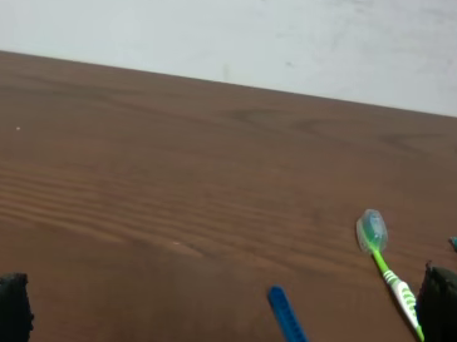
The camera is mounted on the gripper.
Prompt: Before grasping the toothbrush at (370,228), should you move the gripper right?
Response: Yes.

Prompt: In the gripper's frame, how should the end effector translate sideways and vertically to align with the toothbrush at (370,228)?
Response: Right 13.0 centimetres / down 14.0 centimetres.

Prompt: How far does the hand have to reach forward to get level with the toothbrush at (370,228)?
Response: 20.7 centimetres.

